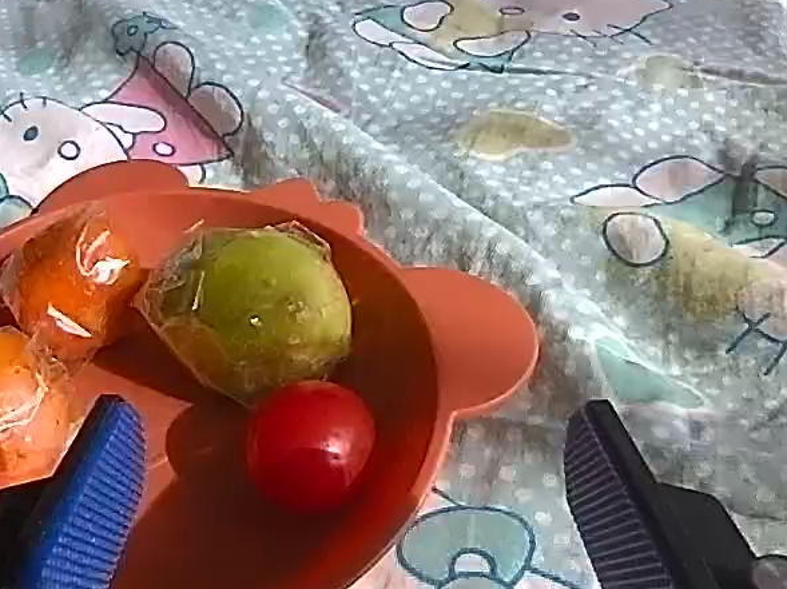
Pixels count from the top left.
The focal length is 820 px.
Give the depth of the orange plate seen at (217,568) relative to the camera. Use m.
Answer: 0.164 m
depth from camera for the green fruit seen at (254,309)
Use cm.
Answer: 18.1 cm
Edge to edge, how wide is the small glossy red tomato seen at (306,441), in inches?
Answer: 1.0 in
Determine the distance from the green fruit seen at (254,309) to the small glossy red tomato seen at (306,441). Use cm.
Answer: 3.3 cm
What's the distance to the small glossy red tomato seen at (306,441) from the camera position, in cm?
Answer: 16.6 cm
